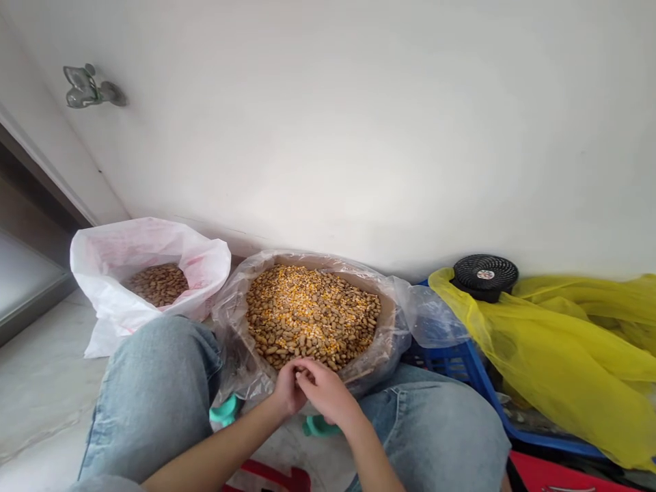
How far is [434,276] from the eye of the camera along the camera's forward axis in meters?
0.656

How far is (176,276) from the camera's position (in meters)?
0.740

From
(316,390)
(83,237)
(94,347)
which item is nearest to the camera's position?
(316,390)

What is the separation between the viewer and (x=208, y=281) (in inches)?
22.74

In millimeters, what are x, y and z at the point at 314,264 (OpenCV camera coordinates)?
(-52, 87, 764)

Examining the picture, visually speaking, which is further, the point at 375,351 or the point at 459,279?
the point at 459,279

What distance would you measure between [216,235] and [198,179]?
268 mm

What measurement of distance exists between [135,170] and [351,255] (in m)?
0.724

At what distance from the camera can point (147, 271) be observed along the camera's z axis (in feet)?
2.380

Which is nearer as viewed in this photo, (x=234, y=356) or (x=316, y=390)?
(x=316, y=390)

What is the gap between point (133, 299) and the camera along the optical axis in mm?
369

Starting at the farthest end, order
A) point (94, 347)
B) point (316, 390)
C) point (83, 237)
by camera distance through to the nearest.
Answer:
point (94, 347)
point (83, 237)
point (316, 390)

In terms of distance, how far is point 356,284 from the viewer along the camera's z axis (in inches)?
31.40

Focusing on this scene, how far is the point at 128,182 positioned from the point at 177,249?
11.68 inches

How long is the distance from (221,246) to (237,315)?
28.6 centimetres

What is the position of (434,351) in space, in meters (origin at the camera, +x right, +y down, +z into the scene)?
(0.271, 0.369, 0.613)

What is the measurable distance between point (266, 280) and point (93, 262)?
0.446 m

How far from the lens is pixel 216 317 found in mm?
480

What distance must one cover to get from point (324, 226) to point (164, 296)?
0.632 m

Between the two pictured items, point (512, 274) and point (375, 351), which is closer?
point (375, 351)

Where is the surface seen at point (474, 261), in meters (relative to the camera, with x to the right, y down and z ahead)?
(0.414, 0.060, 0.687)

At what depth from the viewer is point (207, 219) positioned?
0.679m

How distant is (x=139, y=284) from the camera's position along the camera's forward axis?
0.690m
